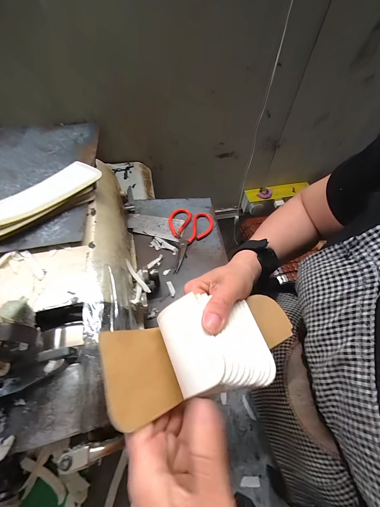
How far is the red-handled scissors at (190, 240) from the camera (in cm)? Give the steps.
Opposite edges: (214, 223), (173, 272)
Real span parallel to the image plane ≈ 14.9 cm
Span in the image = √((214 − 173)² + (272 − 223)²) = 64 px
Focal length ≈ 210 px
Depth = focal length × real span / span in the image = 210 × 14.9 / 64 = 48.9 cm
